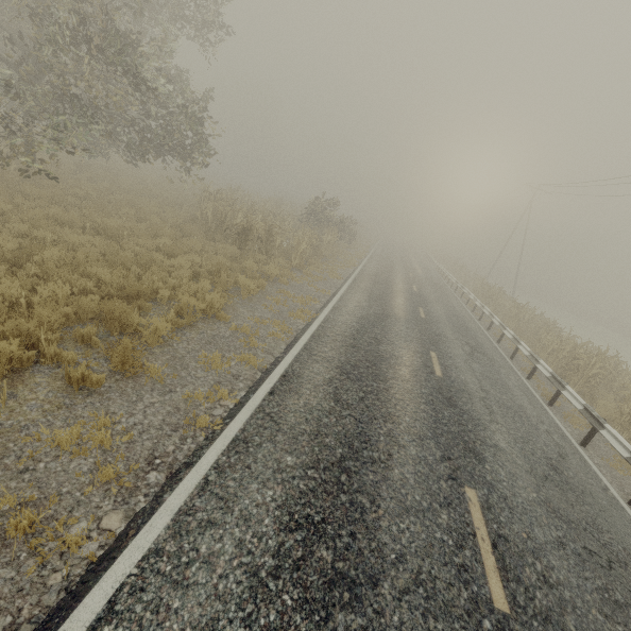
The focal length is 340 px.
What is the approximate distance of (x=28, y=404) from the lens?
4274mm

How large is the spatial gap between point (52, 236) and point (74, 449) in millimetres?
7653

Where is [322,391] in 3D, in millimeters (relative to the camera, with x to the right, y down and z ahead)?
(139, 1452, 6427)

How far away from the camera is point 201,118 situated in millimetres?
16204

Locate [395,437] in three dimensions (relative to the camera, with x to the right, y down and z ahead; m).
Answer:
(1.38, 2.10, 5.76)

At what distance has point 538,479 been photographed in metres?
6.05

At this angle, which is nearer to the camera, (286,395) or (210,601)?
(210,601)

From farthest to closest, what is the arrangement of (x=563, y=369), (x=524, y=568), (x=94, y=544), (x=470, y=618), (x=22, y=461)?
(x=563, y=369), (x=524, y=568), (x=22, y=461), (x=470, y=618), (x=94, y=544)

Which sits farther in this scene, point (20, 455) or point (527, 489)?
point (527, 489)

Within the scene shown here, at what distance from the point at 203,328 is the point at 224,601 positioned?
5463 millimetres

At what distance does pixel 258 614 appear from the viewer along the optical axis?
282cm

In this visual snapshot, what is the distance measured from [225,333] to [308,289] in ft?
20.0

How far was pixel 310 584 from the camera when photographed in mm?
3158

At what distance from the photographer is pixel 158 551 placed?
3.07m

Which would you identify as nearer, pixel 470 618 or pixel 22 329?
pixel 470 618

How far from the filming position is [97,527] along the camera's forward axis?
3241mm

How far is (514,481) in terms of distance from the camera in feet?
18.8

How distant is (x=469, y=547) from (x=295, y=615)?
2421mm

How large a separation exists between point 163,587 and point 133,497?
1081mm

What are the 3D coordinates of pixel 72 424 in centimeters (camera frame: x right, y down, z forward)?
(-298, 134, 422)

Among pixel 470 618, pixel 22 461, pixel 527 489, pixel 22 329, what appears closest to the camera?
pixel 470 618

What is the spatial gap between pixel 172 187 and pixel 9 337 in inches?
918

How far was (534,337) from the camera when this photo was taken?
1939 centimetres
